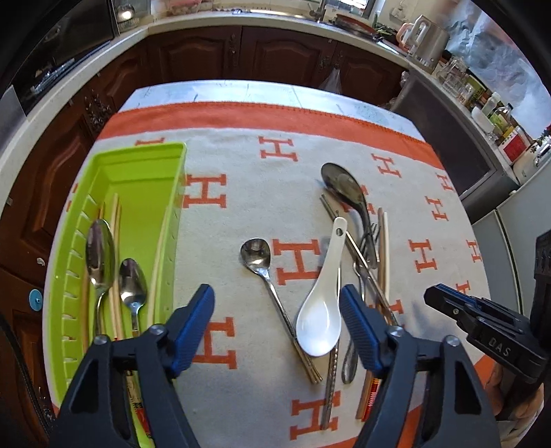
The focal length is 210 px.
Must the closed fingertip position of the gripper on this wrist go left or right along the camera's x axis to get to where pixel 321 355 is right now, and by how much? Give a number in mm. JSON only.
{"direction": "right", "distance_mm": 39}

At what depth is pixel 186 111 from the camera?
26.8 cm

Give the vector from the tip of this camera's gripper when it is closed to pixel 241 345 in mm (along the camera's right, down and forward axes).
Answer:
(-27, 58, 26)

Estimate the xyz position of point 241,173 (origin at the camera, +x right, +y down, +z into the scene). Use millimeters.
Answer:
(-37, -68, 230)

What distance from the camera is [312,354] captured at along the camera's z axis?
0.15 metres

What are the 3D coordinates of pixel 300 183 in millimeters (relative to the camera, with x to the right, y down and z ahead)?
(30, -58, 238)

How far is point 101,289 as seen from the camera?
5.28 inches

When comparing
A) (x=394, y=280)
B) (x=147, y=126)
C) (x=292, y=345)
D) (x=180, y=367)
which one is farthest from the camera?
(x=147, y=126)

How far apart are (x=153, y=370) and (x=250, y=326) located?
0.397 feet

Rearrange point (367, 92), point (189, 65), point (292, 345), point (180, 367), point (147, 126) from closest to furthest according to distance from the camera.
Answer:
point (180, 367) → point (292, 345) → point (147, 126) → point (189, 65) → point (367, 92)

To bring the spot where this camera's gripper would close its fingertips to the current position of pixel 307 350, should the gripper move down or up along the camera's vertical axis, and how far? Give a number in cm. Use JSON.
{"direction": "down", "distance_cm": 5.9}

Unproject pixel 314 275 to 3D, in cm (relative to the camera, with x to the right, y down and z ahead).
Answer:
(3.7, 3.9, 19.4)

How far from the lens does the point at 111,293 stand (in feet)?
0.47

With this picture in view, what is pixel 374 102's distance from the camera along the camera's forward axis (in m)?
0.80

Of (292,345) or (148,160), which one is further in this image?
(148,160)

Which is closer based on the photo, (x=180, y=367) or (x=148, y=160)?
(x=180, y=367)

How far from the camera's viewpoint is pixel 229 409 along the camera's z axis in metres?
0.13

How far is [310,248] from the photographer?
0.671 feet

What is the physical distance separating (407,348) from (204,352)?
0.15 m

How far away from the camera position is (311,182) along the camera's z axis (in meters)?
0.24

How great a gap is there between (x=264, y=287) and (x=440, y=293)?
16.2 centimetres

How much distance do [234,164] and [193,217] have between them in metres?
0.08

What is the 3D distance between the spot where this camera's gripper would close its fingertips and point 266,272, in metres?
0.06

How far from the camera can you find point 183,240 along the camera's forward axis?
187 millimetres

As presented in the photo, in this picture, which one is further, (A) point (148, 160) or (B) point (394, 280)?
(B) point (394, 280)

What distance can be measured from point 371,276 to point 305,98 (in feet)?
1.11

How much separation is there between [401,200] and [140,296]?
330 millimetres
